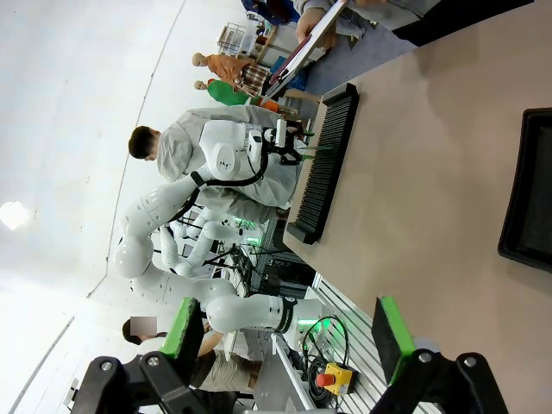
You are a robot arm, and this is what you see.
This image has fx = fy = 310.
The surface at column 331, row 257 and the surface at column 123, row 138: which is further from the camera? The surface at column 123, row 138
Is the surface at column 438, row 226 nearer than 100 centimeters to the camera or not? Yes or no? Yes
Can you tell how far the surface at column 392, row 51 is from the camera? About 233.0 centimeters
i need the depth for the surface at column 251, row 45 About 449.0 centimeters
